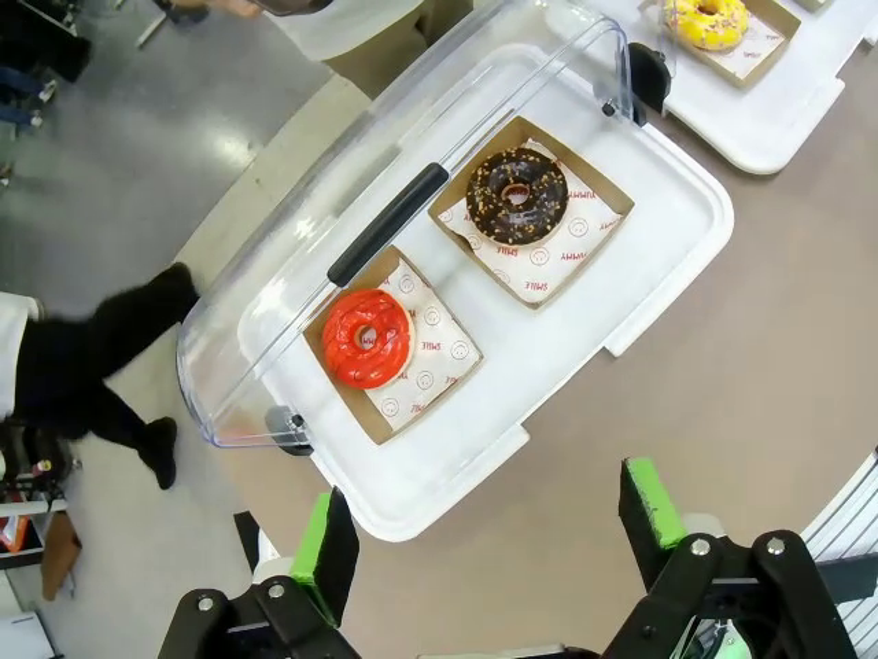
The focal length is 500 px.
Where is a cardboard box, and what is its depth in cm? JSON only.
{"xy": [361, 405], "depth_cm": 46.7}
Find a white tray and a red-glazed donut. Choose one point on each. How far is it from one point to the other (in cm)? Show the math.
White tray: at (404, 483), depth ~ 45.4 cm
Red-glazed donut: at (361, 367), depth ~ 45.7 cm
Gap across the image ~ 11.7 cm
Depth gap = 45.7 - 45.4 = 0.3 cm
Total distance = sqrt(gap across the image**2 + depth gap**2) = sqrt(11.7**2 + 0.3**2) = 11.7 cm
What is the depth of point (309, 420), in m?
0.482
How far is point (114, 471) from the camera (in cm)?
183.8
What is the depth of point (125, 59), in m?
2.196
